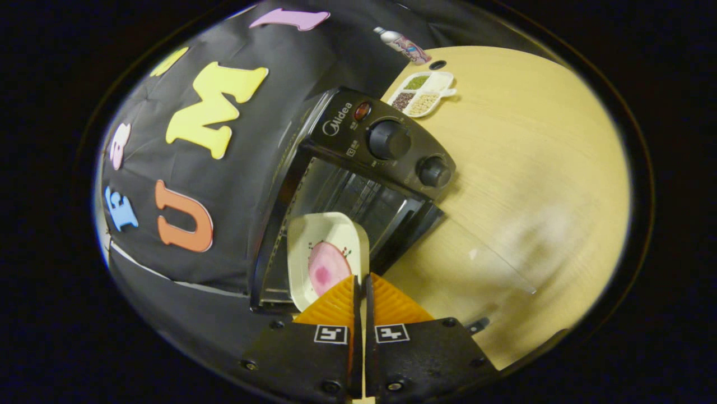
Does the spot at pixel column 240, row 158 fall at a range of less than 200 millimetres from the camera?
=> No.
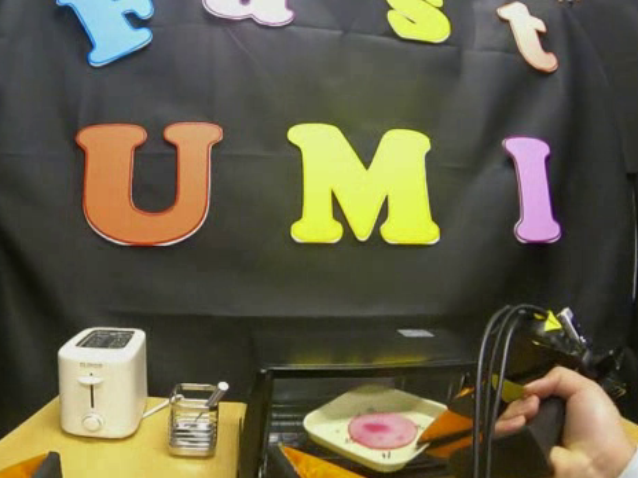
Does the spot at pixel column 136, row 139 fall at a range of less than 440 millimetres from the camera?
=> No.
